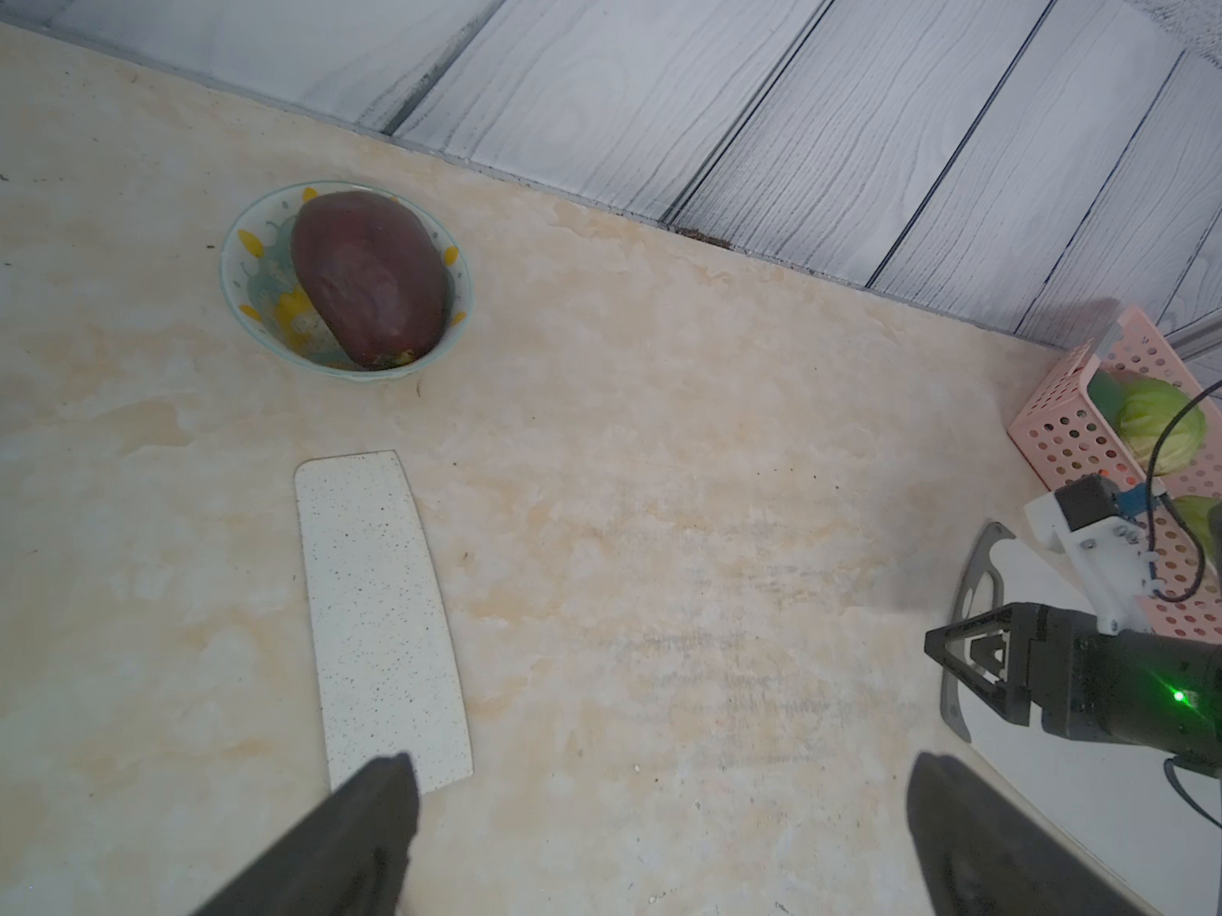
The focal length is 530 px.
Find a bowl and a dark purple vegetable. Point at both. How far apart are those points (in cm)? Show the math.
Bowl: pixel (262, 292), depth ~ 28.4 cm
Dark purple vegetable: pixel (368, 266), depth ~ 27.0 cm
Gap across the image ~ 6.5 cm
Depth gap = 28.4 - 27.0 = 1.4 cm
Distance = sqrt(gap across the image**2 + depth gap**2) = sqrt(6.5**2 + 1.4**2) = 6.6 cm
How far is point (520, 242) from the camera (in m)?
0.398
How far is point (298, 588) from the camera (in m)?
0.277
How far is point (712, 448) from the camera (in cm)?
40.7
